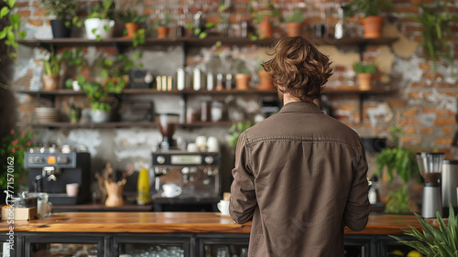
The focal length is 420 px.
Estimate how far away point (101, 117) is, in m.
4.312
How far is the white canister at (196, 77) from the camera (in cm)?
428.9
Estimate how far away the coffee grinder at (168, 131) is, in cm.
395.2
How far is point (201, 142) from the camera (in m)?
4.141
